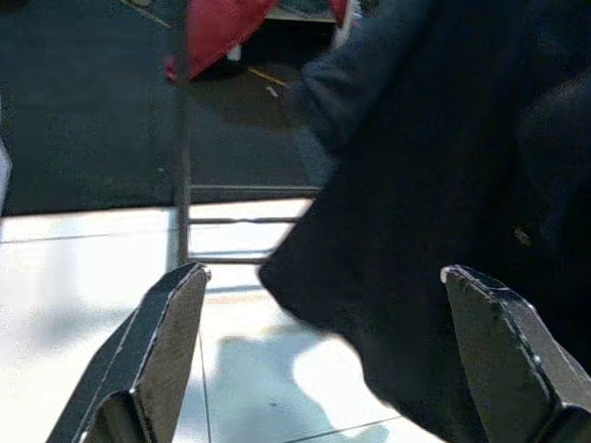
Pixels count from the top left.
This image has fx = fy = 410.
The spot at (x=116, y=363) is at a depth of 7.1 cm.
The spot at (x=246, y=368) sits 83.4 cm from the camera.
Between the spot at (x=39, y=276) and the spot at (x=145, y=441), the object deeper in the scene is the spot at (x=39, y=276).
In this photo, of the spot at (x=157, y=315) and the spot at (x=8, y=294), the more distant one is the spot at (x=8, y=294).
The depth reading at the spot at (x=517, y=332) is 7.8 cm.
